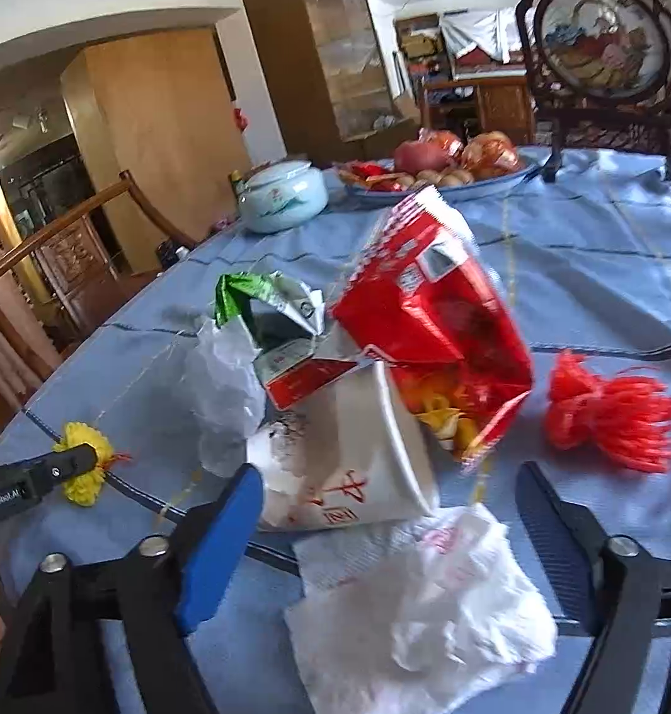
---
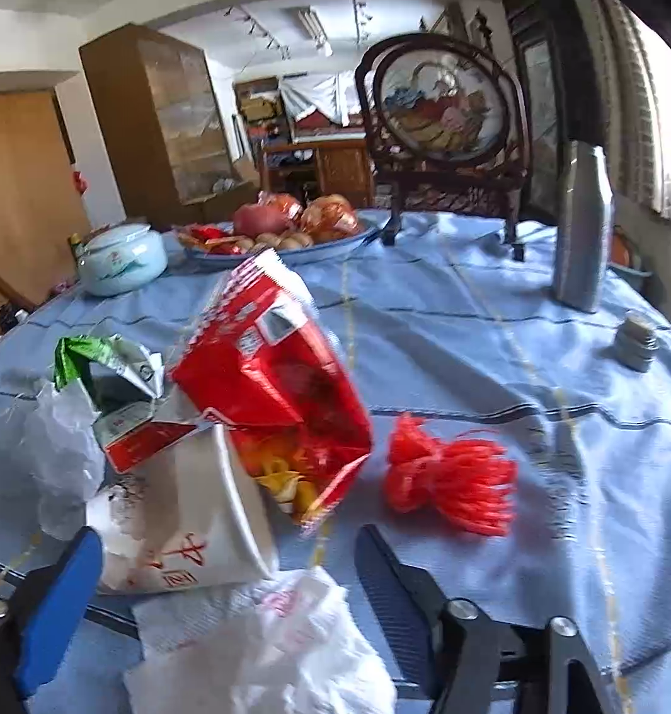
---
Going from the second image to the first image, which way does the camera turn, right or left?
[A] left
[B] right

[A]

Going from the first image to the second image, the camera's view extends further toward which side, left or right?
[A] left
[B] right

[B]

